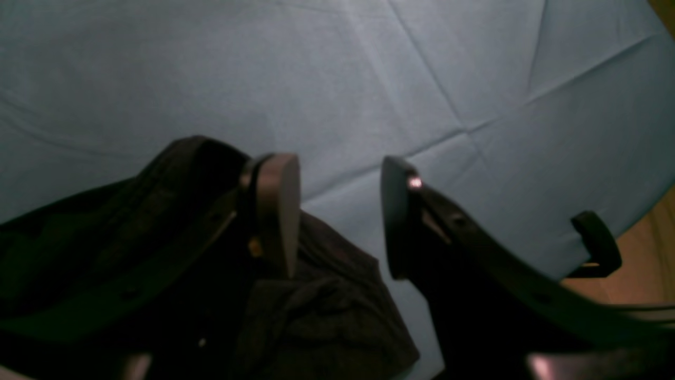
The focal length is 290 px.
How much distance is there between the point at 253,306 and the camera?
206 millimetres

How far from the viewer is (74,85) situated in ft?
0.77

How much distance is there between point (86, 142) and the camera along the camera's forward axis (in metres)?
0.23

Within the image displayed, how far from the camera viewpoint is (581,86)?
359mm

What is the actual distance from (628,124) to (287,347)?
469 mm

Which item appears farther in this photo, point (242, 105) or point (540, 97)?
point (540, 97)

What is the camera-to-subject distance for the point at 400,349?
216 millimetres

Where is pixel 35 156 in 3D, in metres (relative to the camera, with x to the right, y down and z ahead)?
(-0.229, -0.026, 0.215)

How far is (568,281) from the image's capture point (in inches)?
11.04

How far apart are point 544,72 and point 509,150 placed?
5.16 inches

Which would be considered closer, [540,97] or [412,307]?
[412,307]

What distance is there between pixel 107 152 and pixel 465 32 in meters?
0.39

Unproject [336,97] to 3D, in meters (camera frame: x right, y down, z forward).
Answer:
(-0.002, -0.091, 0.286)

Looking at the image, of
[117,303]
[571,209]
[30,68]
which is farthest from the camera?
[571,209]

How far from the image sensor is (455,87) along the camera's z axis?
1.047 feet

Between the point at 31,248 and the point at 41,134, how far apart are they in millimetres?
100

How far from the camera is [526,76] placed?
1.132 feet

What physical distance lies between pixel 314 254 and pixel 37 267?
0.563 ft

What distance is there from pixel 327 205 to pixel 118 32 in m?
0.24

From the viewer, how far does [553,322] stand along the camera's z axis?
1.88 inches

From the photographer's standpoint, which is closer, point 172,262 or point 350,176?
point 172,262

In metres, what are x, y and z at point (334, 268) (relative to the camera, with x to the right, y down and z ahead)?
(-0.003, 0.062, 0.227)

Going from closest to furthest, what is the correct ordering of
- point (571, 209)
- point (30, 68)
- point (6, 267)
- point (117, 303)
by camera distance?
point (117, 303) → point (6, 267) → point (30, 68) → point (571, 209)
